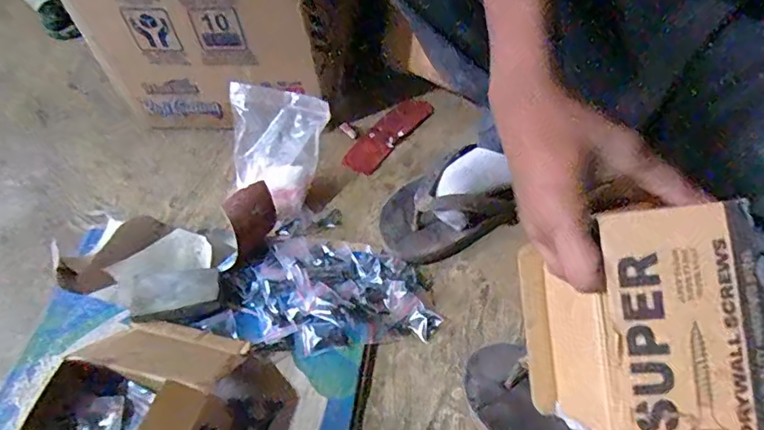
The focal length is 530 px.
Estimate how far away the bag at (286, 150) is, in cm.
60.0
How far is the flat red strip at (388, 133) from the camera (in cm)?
68.1
